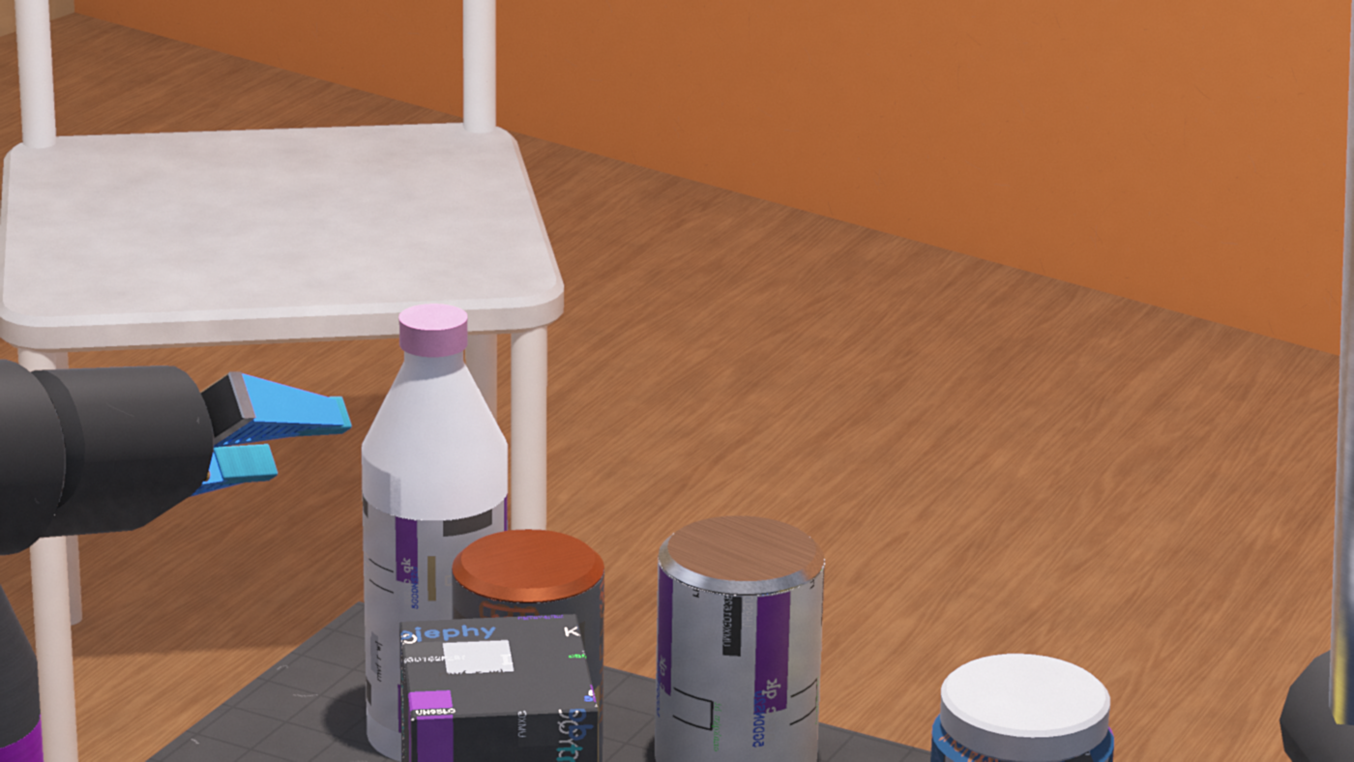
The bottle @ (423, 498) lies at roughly one hundred fifty-seven centimetres from the camera.
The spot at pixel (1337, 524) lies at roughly one hundred thirty-nine centimetres from the camera.
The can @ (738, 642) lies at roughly one hundred fifty-six centimetres from the camera.
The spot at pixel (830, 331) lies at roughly three hundred ninety centimetres from the camera.
